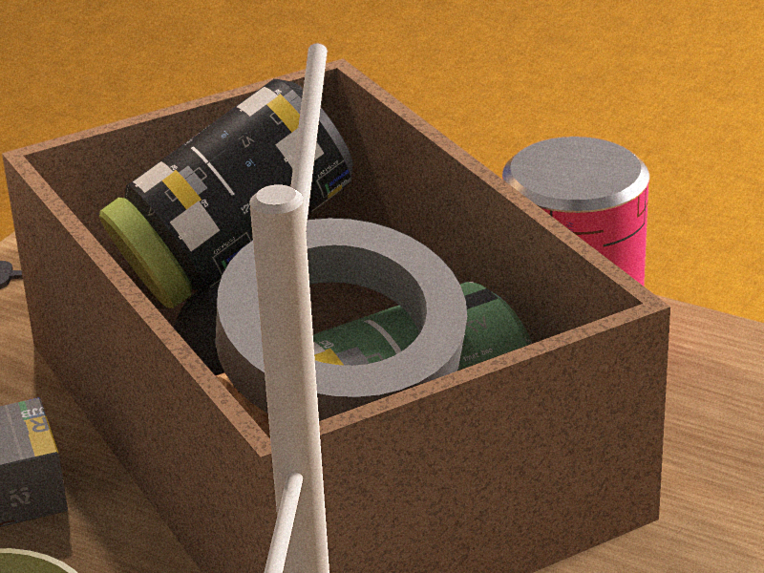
- Work out how far the point at 593,132 is from the camera's viewpoint.
[A] 103.0 inches
[B] 153.3 inches
- A
- Need depth of the jar at pixel 214,190 from the camera.
[A] 35.5 inches
[B] 22.0 inches
- A
- How do the point at 498,151 and the point at 52,243 compare, which is closer to the camera?
[A] the point at 498,151
[B] the point at 52,243
- B
- Quick one: depth of the point at 537,395?
[A] 63.2 inches
[B] 31.3 inches
[C] 15.5 inches
- B
- What's the depth of the point at 183,45 in this frame?
[A] 58.1 inches
[B] 225.7 inches
[C] 114.6 inches
[D] 29.5 inches
- C
- Need the farther of the point at 583,261 and the point at 170,318 from the camera.
[A] the point at 170,318
[B] the point at 583,261
- A
- How far is the jar at pixel 214,190 from the point at 52,243?
[A] 5.0 inches
[B] 3.4 inches
[C] 2.3 inches
[D] 7.4 inches
- B
